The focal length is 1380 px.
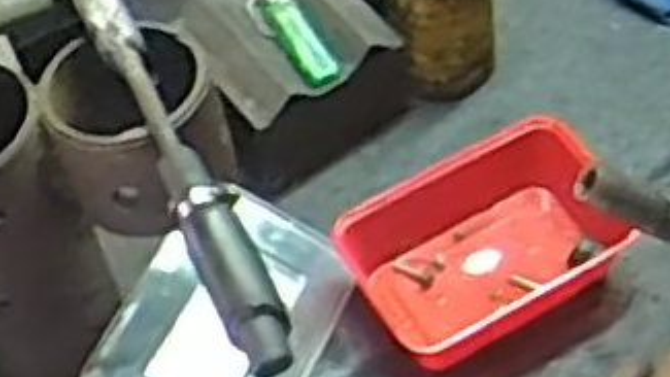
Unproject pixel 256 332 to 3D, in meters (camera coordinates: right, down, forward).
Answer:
(-0.034, 0.063, 0.613)

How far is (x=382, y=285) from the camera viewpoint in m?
0.904

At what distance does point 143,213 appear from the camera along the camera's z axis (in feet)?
2.436

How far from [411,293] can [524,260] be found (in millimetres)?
80

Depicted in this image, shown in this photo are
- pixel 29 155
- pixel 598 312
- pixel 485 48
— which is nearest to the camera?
pixel 29 155

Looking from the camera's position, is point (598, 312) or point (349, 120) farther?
point (349, 120)

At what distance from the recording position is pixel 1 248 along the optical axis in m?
0.741

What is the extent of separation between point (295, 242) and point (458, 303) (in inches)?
4.47

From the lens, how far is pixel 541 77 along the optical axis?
100.2 centimetres

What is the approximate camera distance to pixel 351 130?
979 mm

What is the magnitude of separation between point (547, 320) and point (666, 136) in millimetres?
177

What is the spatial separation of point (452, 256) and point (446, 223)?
0.023 meters

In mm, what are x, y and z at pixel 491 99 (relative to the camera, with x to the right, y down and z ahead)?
(114, -64, 995)

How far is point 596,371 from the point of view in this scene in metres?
0.852

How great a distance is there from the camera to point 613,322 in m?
0.869

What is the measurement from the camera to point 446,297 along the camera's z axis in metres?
0.892

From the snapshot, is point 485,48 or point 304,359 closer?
point 304,359

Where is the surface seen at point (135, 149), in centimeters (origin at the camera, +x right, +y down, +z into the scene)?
(-10.0, -2.0, 70.3)

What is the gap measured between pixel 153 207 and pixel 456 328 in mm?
238

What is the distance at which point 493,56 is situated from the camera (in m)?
0.984

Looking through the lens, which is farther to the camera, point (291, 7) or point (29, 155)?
point (291, 7)

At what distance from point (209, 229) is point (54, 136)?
0.405ft

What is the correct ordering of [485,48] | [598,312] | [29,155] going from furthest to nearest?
1. [485,48]
2. [598,312]
3. [29,155]
